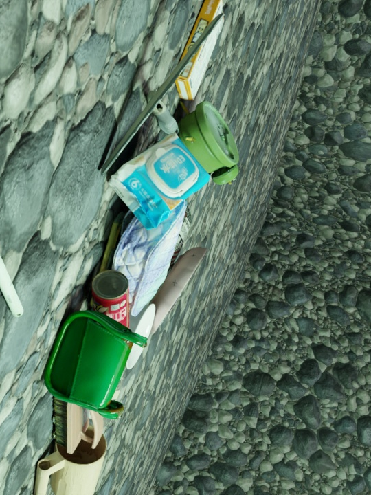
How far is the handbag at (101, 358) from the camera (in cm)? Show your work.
Endpoints: (109, 317), (77, 405)
Real size ≈ 12.8 cm
Size in pixels = √((109 - 77)² + (405 - 317)²) = 94 px
Focal length ≈ 630 px
Distance from the camera = focal length × real size / size in pixels = 630 × 12.8 / 94 = 85.8 cm
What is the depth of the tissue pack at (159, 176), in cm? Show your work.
Endpoints: (127, 207), (192, 154)
Real size ≈ 11.3 cm
Size in pixels = √((192 - 127)² + (207 - 154)²) = 84 px
Distance from the camera = focal length × real size / size in pixels = 630 × 11.3 / 84 = 84.8 cm
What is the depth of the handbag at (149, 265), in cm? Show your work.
Endpoints: (175, 207), (138, 313)
Real size ≈ 17.1 cm
Size in pixels = √((175 - 138)² + (313 - 207)²) = 112 px
Distance from the camera = focal length × real size / size in pixels = 630 × 17.1 / 112 = 96.2 cm
